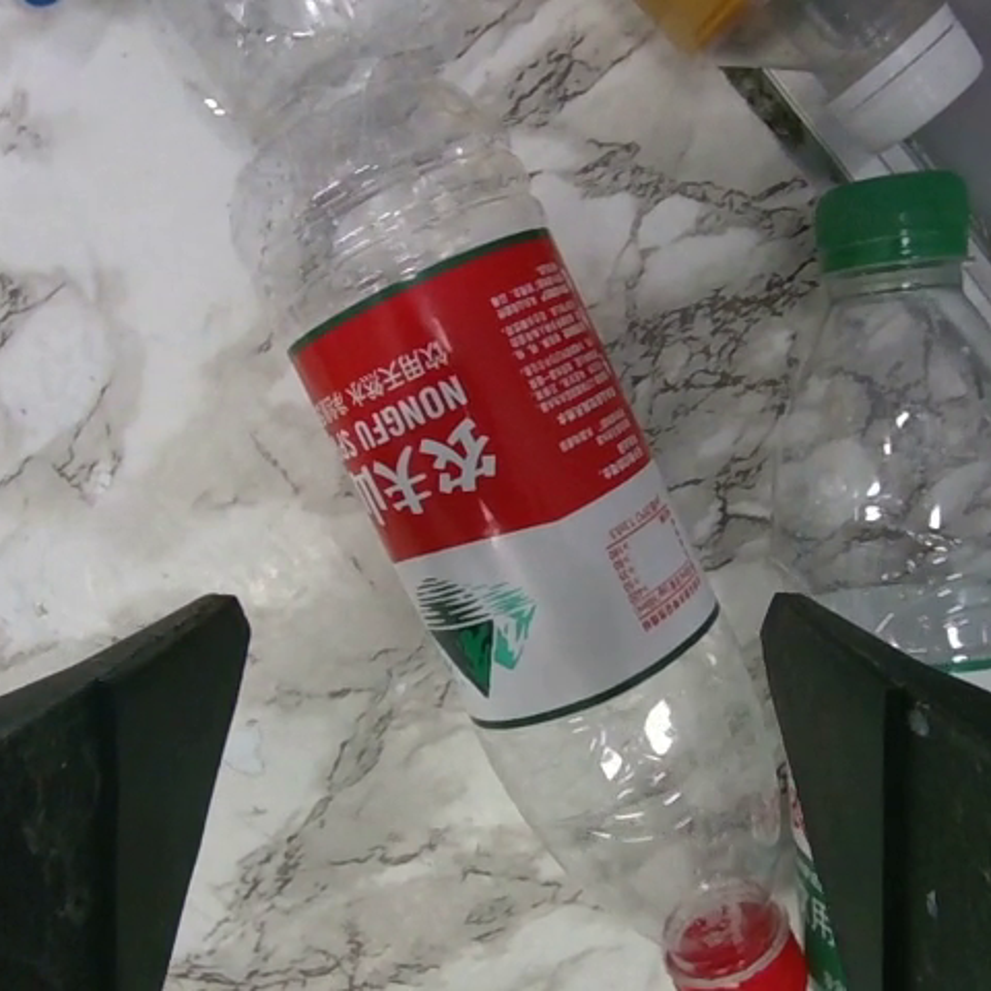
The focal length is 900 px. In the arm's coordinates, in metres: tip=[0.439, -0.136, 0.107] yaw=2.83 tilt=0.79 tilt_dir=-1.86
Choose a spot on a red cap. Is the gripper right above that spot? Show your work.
Red cap: at (711, 950)
Spot straight below the gripper: (504, 582)
Error right in the image ≈ 0.049 m
Error up in the image ≈ -0.097 m
Image right, in the arm's axes = (cos(yaw), sin(yaw)) = (cos(2.83), sin(2.83)) = (-0.952, 0.307)
Image up, in the arm's axes = (-sin(yaw), cos(yaw)) = (-0.307, -0.952)
Move = error right · image right + error up · image up = 0.049 · (-0.952, 0.307) + (-0.097) · (-0.307, -0.952) = (-0.017, 0.107) m
Goal = tip + move = (0.439, -0.136) + (-0.017, 0.107) = (0.422, -0.029) m
Distance to move = √((-0.017)² + 0.107²) = 0.108 m
Lined up (within 0.02 m)? 0.108 ≥ 0.02, so no
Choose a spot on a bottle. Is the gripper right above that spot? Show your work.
Bottle: at (389, 217)
Spot straight below the gripper: (504, 582)
Error right in the image ≈ -0.024 m
Error up in the image ≈ 0.074 m
Image right, in the arm's axes = (cos(yaw), sin(yaw)) = (cos(2.83), sin(2.83)) = (-0.952, 0.307)
Image up, in the arm's axes = (-sin(yaw), cos(yaw)) = (-0.307, -0.952)
Move = error right · image right + error up · image up = -0.024 · (-0.952, 0.307) + 0.074 · (-0.307, -0.952) = (0.000, -0.078) m
Goal = tip + move = (0.439, -0.136) + (0.000, -0.078) = (0.439, -0.214) m
Distance to move = √(0.000² + (-0.078)²) = 0.078 m
Lined up (within 0.02 m)? 0.078 ≥ 0.02, so no
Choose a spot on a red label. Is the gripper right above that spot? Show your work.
Red label: at (457, 372)
Spot straight below the gripper: (504, 582)
Error right in the image ≈ -0.009 m
Error up in the image ≈ 0.041 m
Image right, in the arm's axes = (cos(yaw), sin(yaw)) = (cos(2.83), sin(2.83)) = (-0.952, 0.307)
Image up, in the arm's axes = (-sin(yaw), cos(yaw)) = (-0.307, -0.952)
Move = error right · image right + error up · image up = -0.009 · (-0.952, 0.307) + 0.041 · (-0.307, -0.952) = (-0.004, -0.042) m
Goal = tip + move = (0.439, -0.136) + (-0.004, -0.042) = (0.435, -0.178) m
Distance to move = √((-0.004)² + (-0.042)²) = 0.042 m
Lined up (within 0.02 m)? 0.042 ≥ 0.02, so no
